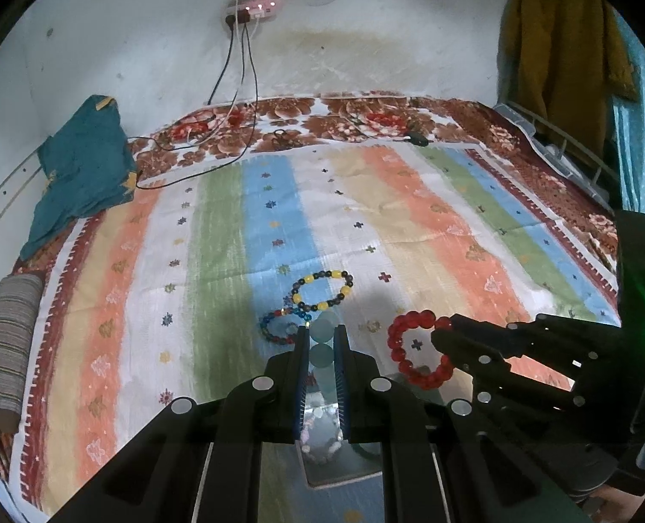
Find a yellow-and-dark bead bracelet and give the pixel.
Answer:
[323,290]

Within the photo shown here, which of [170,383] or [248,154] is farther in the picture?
[248,154]

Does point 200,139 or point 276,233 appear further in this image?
point 200,139

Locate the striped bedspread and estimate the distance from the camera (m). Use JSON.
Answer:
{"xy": [401, 228], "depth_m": 0.461}

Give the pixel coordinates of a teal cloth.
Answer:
(81, 169)

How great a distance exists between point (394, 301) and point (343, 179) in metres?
0.331

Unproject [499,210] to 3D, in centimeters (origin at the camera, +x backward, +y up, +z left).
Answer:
(-53.2, 12.8, -43.5)

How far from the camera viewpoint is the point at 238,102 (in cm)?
80.3

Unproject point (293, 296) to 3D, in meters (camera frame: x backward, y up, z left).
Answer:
(-0.363, -0.049, 0.041)

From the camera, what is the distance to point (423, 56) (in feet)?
2.554

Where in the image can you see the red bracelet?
[401,360]

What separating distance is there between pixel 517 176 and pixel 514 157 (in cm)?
17.4

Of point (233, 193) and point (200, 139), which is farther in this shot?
point (200, 139)

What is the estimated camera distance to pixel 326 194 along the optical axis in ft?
1.748

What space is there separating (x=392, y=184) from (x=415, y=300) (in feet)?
1.025

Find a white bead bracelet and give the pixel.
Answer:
(321, 448)

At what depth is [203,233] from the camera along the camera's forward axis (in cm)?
45.5

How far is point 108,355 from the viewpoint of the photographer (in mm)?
278

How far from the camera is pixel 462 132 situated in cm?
81.7

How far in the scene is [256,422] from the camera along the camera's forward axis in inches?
2.42

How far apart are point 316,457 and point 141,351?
27.3cm

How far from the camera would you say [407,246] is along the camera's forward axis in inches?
16.90

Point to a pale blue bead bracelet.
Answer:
(321, 357)
